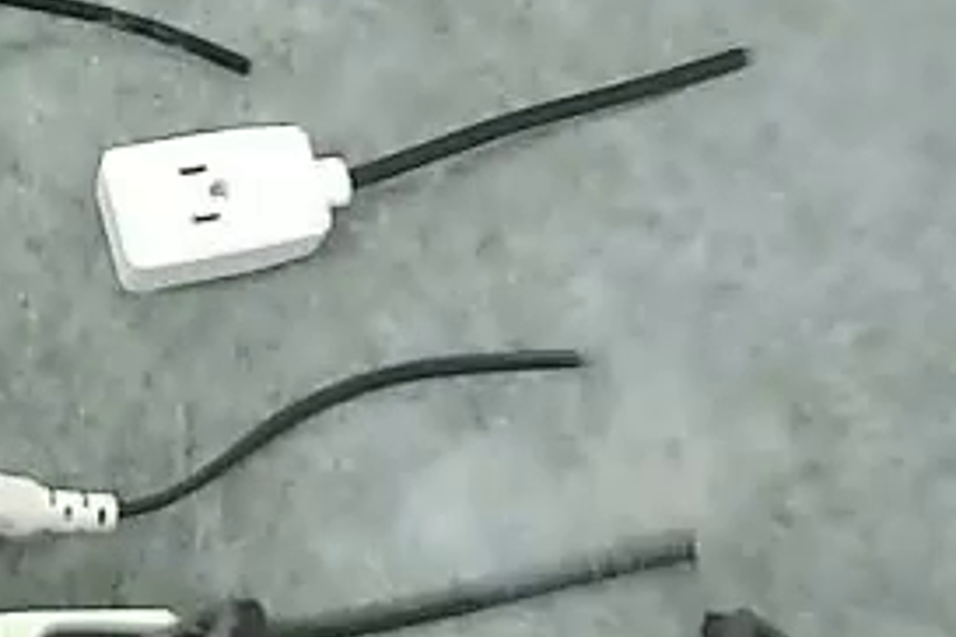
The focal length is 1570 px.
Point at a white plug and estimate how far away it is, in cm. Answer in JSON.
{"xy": [236, 201], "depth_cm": 35.9}
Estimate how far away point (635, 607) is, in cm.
37.4
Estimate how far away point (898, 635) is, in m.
0.39
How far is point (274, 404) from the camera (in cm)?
36.8
